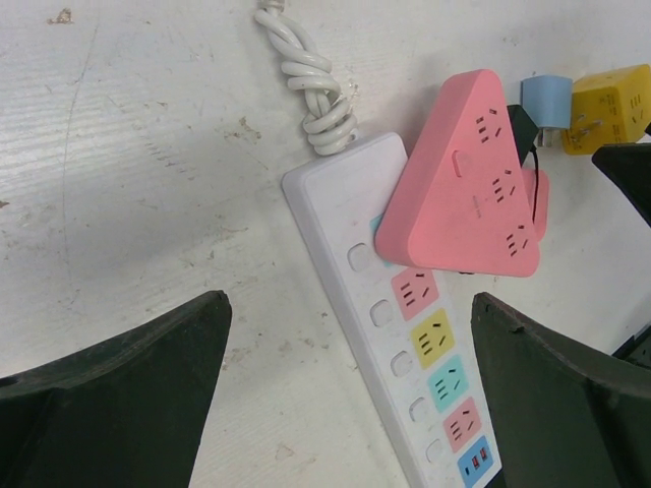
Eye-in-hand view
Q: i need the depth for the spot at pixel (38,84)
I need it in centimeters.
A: ~21.2 cm
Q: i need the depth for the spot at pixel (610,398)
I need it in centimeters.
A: ~6.1 cm
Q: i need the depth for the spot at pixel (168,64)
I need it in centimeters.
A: ~23.7 cm
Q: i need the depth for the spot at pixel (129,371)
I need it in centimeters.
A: ~9.1 cm
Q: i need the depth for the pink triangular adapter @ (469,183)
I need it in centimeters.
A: ~26.7 cm
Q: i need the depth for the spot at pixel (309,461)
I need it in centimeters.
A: ~30.5 cm
